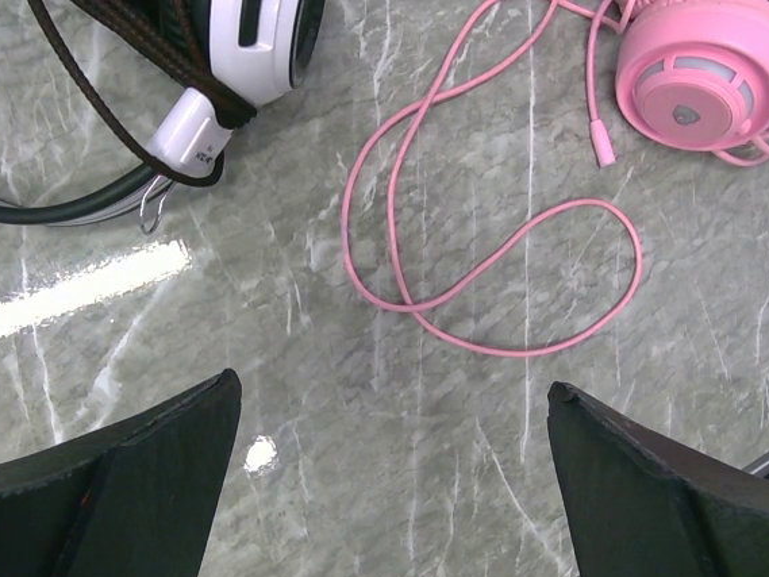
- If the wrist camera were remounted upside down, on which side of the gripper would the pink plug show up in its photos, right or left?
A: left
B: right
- A
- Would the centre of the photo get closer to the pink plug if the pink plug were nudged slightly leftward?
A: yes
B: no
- A
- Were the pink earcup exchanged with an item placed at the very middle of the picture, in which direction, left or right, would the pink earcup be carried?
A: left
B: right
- A
